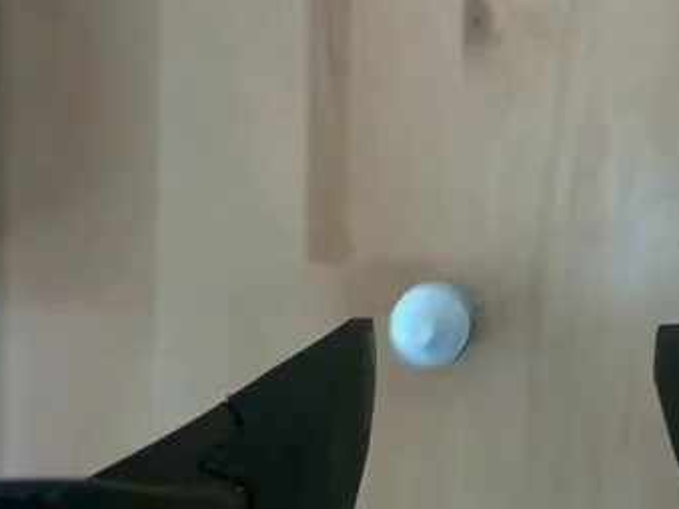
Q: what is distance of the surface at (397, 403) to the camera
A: 17.6 cm
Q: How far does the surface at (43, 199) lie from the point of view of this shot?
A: 20.5 cm
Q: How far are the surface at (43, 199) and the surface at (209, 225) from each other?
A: 5.1 cm
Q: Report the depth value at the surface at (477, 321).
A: 17.1 cm
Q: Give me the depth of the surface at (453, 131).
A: 17.5 cm
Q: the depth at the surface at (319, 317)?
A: 18.3 cm
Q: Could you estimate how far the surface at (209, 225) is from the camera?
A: 19.2 cm
